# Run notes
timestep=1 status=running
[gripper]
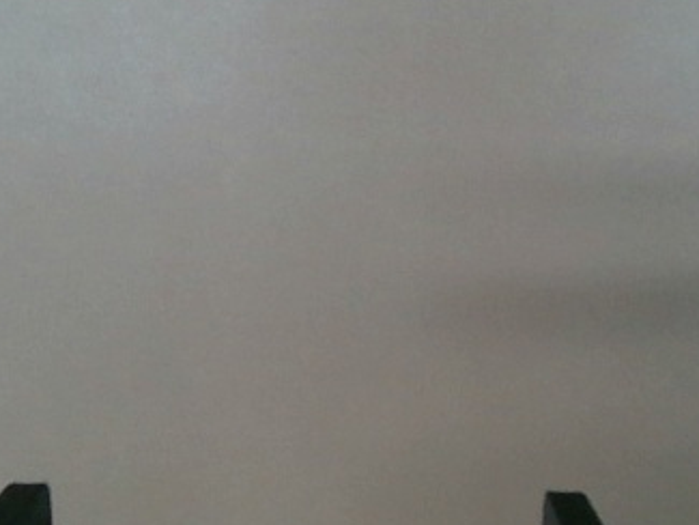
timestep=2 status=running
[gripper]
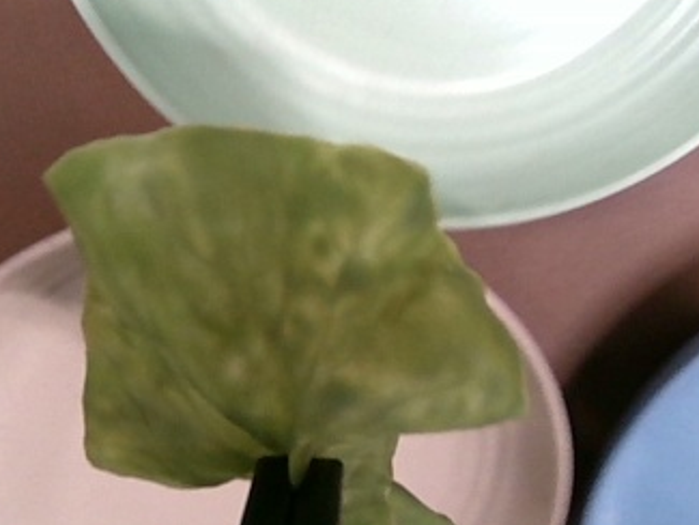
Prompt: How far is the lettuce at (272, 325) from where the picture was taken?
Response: The lettuce at (272, 325) has a depth from the camera of 15cm.

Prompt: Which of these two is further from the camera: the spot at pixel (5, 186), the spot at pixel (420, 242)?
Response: Of the spot at pixel (5, 186) and the spot at pixel (420, 242), the more distant from the viewpoint is the spot at pixel (5, 186).

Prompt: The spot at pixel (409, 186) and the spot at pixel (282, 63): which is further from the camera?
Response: Of the pair the spot at pixel (409, 186) and the spot at pixel (282, 63), the one farther out is the spot at pixel (282, 63).

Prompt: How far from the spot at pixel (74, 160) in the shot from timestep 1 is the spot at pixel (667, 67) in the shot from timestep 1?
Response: The spot at pixel (667, 67) in the shot from timestep 1 and the spot at pixel (74, 160) in the shot from timestep 1 are 44cm apart.

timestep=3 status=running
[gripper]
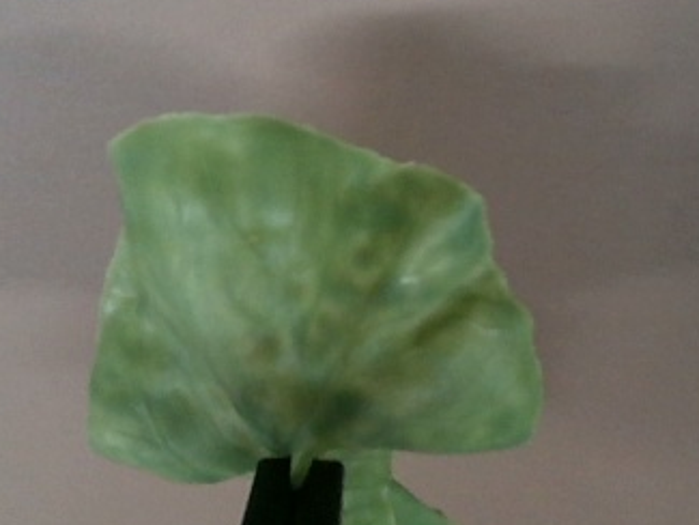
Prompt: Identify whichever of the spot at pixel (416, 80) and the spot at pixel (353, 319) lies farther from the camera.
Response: Between the spot at pixel (416, 80) and the spot at pixel (353, 319), the greater distance from the camera belongs to the spot at pixel (416, 80).

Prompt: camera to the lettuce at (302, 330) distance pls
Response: Relative to the camera, the lettuce at (302, 330) sits at a depth of 15cm.

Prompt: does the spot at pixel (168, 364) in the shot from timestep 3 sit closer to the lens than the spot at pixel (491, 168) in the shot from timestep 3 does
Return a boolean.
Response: True

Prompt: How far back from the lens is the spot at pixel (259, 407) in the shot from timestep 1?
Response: The depth of the spot at pixel (259, 407) in the shot from timestep 1 is 65cm.

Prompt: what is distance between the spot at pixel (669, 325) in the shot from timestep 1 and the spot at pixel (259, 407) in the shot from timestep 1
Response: Taking depth into account, the spot at pixel (669, 325) in the shot from timestep 1 and the spot at pixel (259, 407) in the shot from timestep 1 are 32cm apart.

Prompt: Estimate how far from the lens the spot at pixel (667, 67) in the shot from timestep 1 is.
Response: From the look of it, the spot at pixel (667, 67) in the shot from timestep 1 is 60cm from the camera.

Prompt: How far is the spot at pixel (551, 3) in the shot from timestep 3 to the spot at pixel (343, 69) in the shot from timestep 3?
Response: The spot at pixel (551, 3) in the shot from timestep 3 and the spot at pixel (343, 69) in the shot from timestep 3 sit about 6cm from each other.

